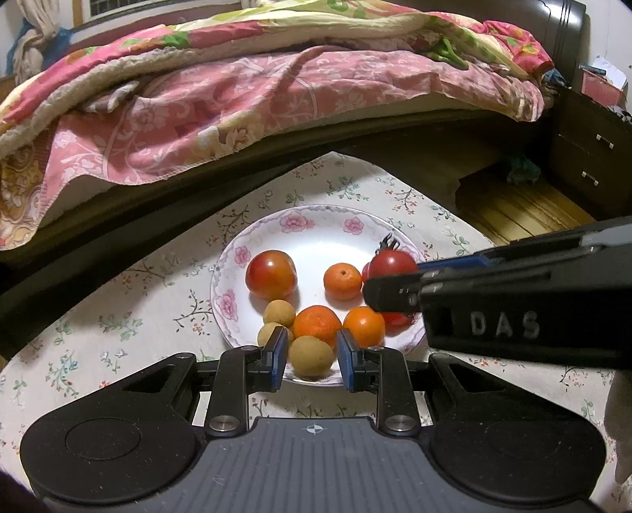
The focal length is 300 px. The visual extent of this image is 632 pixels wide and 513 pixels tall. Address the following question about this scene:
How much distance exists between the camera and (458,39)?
51.4 centimetres

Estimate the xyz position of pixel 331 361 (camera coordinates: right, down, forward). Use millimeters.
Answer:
(10, 69, 188)

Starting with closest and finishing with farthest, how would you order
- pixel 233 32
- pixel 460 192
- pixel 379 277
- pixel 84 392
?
pixel 379 277 → pixel 84 392 → pixel 233 32 → pixel 460 192

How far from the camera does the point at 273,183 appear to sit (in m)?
0.331

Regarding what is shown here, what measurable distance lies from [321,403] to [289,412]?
2.4cm

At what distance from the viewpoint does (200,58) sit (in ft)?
0.825

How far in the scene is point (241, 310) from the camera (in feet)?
0.775

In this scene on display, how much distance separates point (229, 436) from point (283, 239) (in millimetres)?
245

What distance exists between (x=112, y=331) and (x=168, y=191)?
151 millimetres

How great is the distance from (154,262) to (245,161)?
147 mm

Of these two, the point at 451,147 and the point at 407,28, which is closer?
the point at 407,28

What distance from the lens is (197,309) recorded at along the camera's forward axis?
251 mm

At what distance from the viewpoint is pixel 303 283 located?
0.266 m

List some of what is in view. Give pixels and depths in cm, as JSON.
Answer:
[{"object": "flowered white plate", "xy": [239, 255], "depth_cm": 26.3}, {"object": "tan round longan", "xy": [311, 355], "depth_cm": 18.0}]

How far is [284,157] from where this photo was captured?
335 mm

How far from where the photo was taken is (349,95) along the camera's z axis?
33.3 centimetres

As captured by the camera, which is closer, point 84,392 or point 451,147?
point 84,392

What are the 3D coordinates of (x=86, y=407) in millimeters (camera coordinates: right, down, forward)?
(-58, 37, 51)
